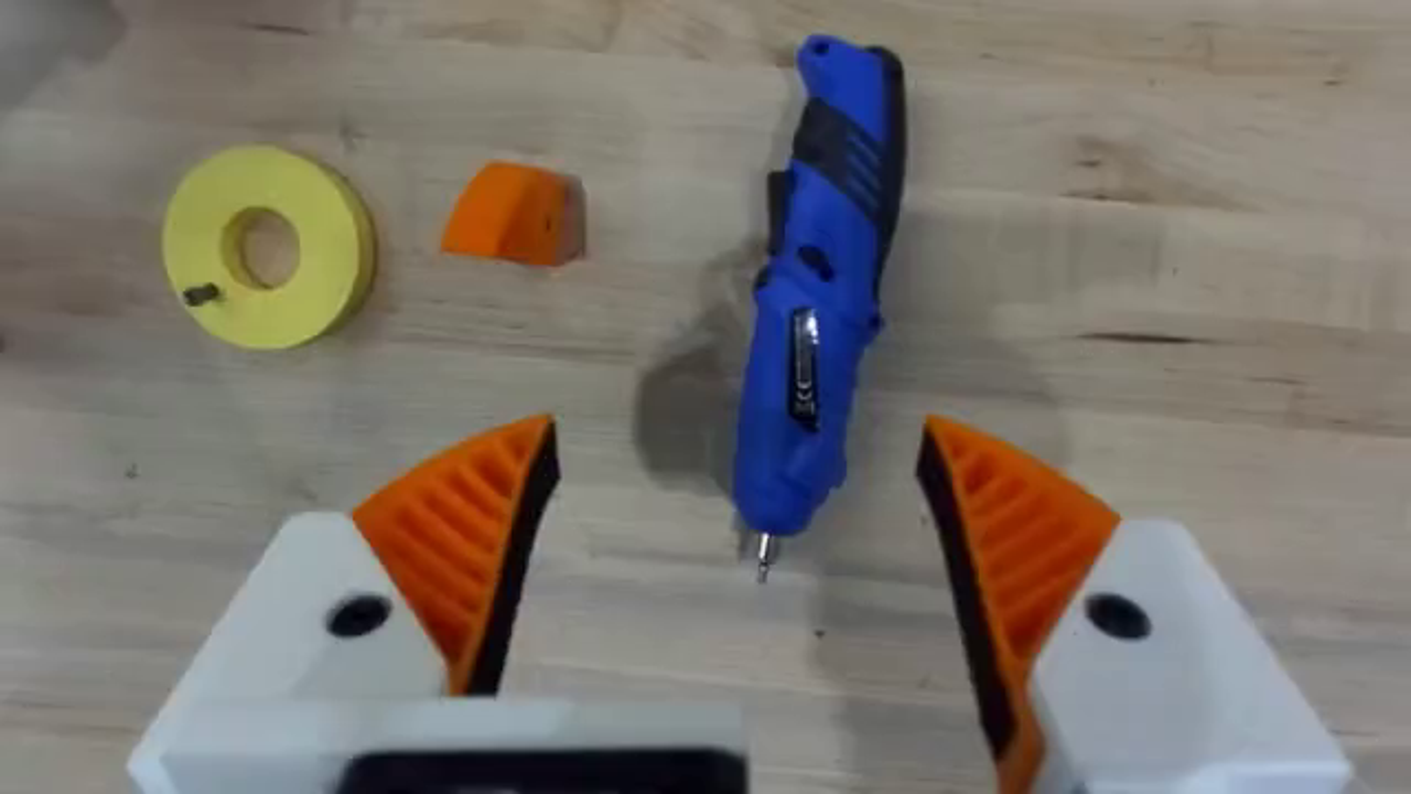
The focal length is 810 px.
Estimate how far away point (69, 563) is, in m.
0.39
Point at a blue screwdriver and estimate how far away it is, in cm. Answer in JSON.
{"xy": [834, 195], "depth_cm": 32.3}
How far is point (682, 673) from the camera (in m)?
0.39
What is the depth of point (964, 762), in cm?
38.8
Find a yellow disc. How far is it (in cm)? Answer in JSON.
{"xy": [256, 177], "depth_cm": 35.3}
